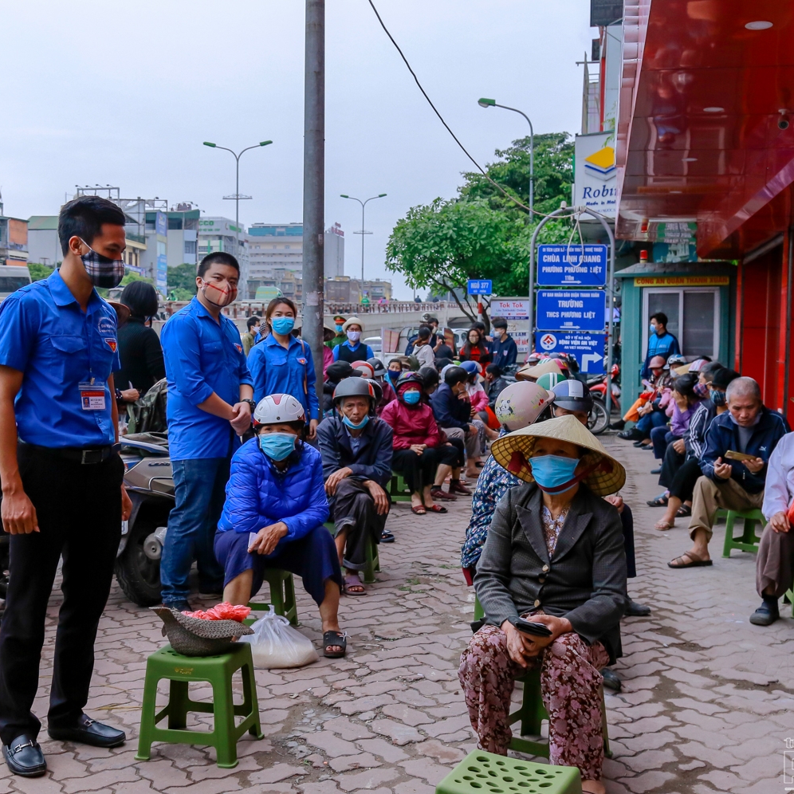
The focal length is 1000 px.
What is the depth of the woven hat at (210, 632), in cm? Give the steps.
Opposite edges: (154, 612), (253, 631)
Real size ≈ 38.7 cm
Size in the image = √((253 − 154)² + (631 − 612)²) = 101 px
Depth = focal length × real size / size in the image = 1000 × 38.7 / 101 = 383.2 cm
